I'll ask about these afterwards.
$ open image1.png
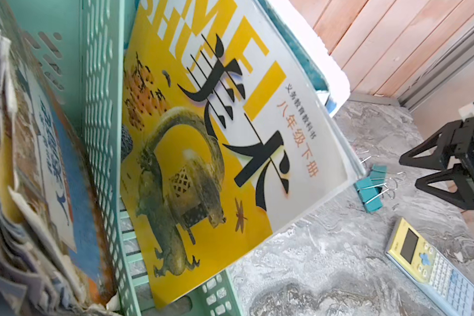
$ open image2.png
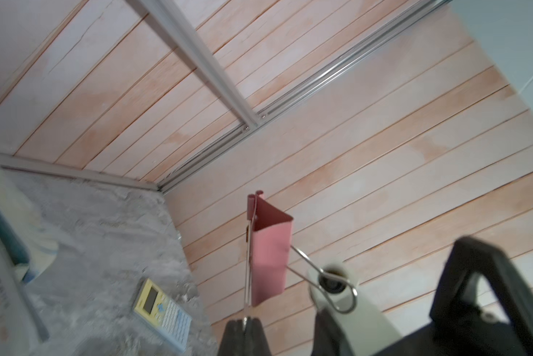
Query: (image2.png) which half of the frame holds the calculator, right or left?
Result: left
